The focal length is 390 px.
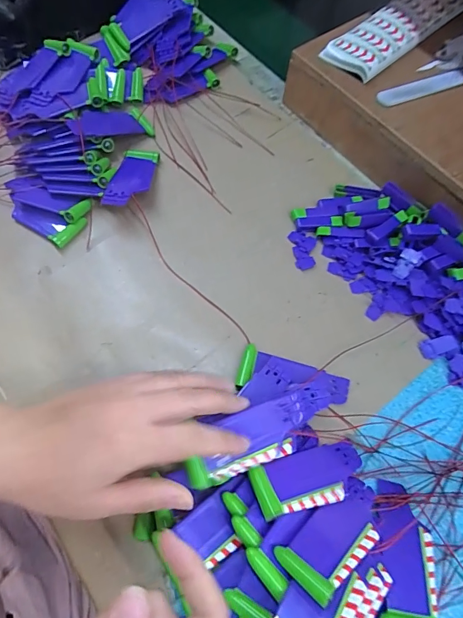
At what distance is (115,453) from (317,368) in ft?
0.570

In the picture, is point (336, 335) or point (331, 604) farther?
point (336, 335)

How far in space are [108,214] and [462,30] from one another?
0.412 meters

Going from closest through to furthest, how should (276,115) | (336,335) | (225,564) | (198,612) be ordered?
(198,612)
(225,564)
(336,335)
(276,115)

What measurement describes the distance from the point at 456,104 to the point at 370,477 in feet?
1.155

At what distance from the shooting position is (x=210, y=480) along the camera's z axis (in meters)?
0.250

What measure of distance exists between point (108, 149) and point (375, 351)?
12.70 inches

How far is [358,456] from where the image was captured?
0.977 ft

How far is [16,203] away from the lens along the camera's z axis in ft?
1.202

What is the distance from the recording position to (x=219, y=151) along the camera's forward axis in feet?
1.346

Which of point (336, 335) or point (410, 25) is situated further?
point (410, 25)

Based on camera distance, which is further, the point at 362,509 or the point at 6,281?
the point at 6,281

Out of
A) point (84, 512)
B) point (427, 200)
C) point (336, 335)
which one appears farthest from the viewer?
point (427, 200)

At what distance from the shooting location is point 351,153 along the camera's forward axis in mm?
417

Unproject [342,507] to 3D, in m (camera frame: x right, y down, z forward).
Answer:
(0.077, 0.138, 0.271)

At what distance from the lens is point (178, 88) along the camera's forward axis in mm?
428

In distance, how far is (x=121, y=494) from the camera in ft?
0.728

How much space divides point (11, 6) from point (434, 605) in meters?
0.651

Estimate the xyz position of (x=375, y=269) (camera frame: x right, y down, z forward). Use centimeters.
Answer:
(12.9, -3.5, 35.2)

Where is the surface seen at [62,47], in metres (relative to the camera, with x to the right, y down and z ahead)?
(-0.176, -0.272, 0.396)

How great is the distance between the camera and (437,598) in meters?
0.254

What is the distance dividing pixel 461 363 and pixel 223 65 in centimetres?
41.0

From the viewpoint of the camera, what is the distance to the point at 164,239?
0.371 meters
